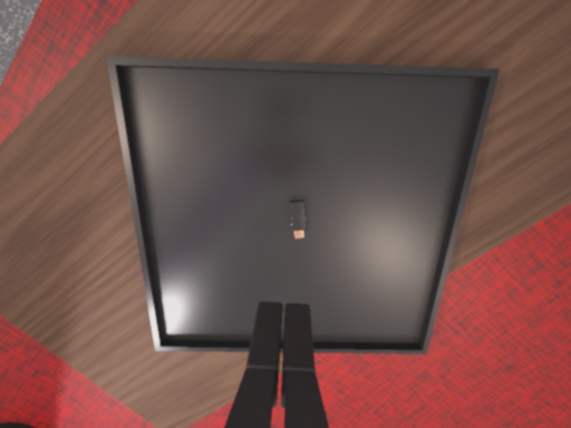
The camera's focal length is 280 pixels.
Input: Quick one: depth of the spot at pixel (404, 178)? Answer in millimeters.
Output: Around 228 millimeters.
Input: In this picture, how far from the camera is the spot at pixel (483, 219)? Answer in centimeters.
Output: I'd say 24.3 centimeters.
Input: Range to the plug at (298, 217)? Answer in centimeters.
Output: Maybe 23.3 centimeters.
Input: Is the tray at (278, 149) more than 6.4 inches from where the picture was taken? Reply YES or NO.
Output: YES.
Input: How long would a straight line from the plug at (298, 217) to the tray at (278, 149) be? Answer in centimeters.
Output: It's about 5.7 centimeters.
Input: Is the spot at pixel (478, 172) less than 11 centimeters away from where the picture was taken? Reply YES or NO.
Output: NO.
